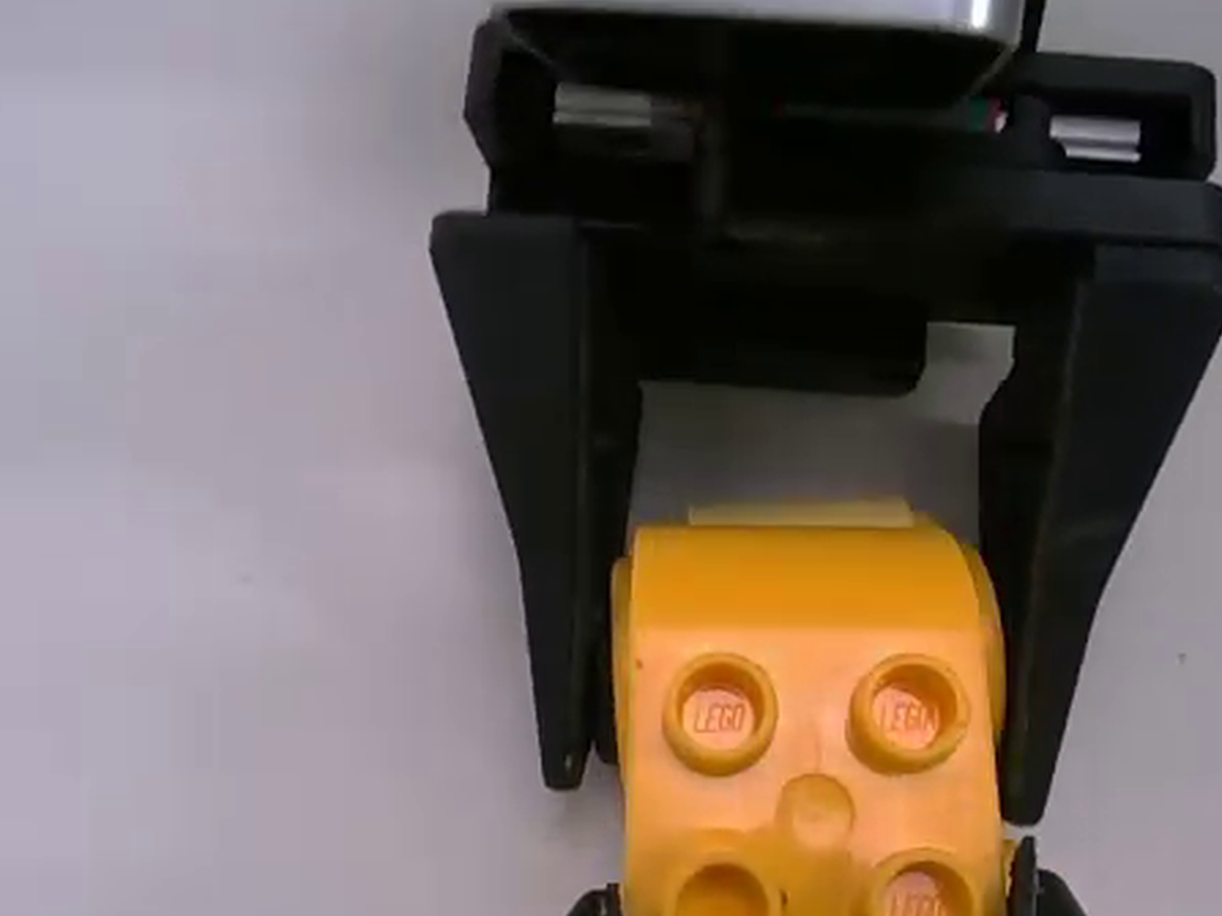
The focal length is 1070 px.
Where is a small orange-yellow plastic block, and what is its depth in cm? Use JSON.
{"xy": [807, 671], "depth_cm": 9.4}
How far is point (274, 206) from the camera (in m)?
0.223
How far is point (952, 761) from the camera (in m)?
0.092
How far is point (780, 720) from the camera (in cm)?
9.2
